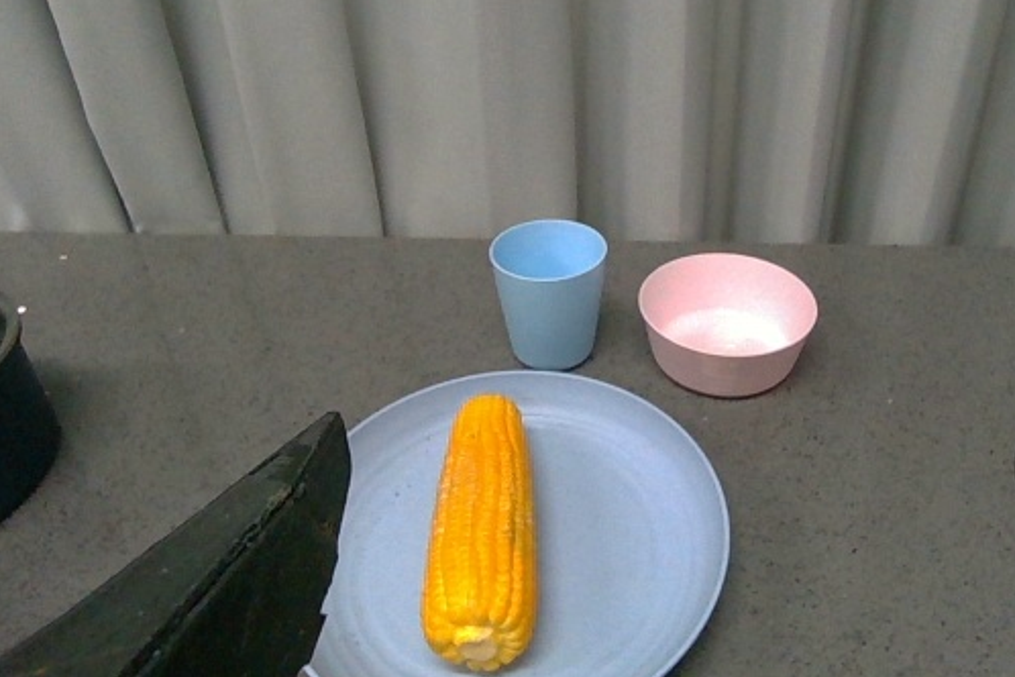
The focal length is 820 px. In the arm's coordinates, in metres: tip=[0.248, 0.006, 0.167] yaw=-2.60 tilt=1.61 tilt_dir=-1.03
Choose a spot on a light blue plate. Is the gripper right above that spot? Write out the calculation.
Light blue plate: at (632, 525)
Spot straight below the gripper: below the image
Offset right in the image: about 0.001 m
Offset up in the image: about 0.237 m
Image right, in the arm's axes = (cos(yaw), sin(yaw)) = (cos(-2.60), sin(-2.60)) = (-0.857, -0.516)
Image up, in the arm's axes = (-sin(yaw), cos(yaw)) = (0.516, -0.857)
Move = offset right * image right + offset up * image up = 0.001 * (-0.857, -0.516) + 0.237 * (0.516, -0.857) = (0.121, -0.204) m
New position = tip + move = (0.248, 0.006) + (0.121, -0.204) = (0.369, -0.198) m
Length of the move = sqrt(0.121^2 + (-0.204)^2) = 0.237 m
Lined up (within 0.02 m)? 0.237 >= 0.02, so no
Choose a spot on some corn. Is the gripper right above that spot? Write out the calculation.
Corn: at (479, 586)
Spot straight below the gripper: below the image
Offset right in the image: about -0.066 m
Offset up in the image: about 0.164 m
Image right, in the arm's axes = (cos(yaw), sin(yaw)) = (cos(-2.60), sin(-2.60)) = (-0.857, -0.516)
Image up, in the arm's axes = (-sin(yaw), cos(yaw)) = (0.516, -0.857)
Move = offset right * image right + offset up * image up = -0.066 * (-0.857, -0.516) + 0.164 * (0.516, -0.857) = (0.141, -0.106) m
New position = tip + move = (0.248, 0.006) + (0.141, -0.106) = (0.389, -0.100) m
Length of the move = sqrt(0.141^2 + (-0.106)^2) = 0.176 m
Lined up (within 0.02 m)? 0.176 >= 0.02, so no
